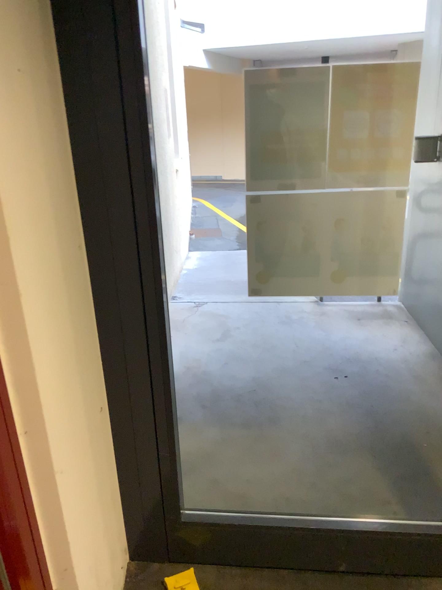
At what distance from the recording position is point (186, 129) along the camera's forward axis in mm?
3535

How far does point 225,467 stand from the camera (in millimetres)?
2197

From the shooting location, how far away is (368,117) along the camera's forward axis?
4.05 feet

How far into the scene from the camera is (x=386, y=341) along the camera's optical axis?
10.8 feet

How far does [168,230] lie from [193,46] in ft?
4.07

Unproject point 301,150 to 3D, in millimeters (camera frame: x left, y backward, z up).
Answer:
(-213, -1278, 362)

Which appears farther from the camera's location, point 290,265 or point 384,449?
point 384,449

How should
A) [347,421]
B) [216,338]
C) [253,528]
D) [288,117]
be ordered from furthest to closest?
[216,338]
[347,421]
[253,528]
[288,117]

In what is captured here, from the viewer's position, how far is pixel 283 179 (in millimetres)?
1309

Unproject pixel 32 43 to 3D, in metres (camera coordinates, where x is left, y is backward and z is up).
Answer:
(0.39, -1.02, 0.51)

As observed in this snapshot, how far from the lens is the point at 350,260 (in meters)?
1.37

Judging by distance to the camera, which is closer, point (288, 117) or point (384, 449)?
point (288, 117)

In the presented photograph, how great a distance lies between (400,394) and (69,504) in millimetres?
2077

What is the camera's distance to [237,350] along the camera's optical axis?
3238 mm

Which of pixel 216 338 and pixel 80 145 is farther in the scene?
pixel 216 338

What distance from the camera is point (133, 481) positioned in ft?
5.37

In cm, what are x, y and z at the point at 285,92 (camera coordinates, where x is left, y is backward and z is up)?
(-16, -123, 49)

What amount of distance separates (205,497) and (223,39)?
2.70 m

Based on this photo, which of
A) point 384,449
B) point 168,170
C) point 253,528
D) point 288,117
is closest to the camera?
point 288,117

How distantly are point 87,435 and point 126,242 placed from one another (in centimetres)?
53

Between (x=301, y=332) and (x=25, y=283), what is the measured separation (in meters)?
2.69

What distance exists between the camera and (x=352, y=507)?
1992mm

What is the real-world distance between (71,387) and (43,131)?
599 millimetres
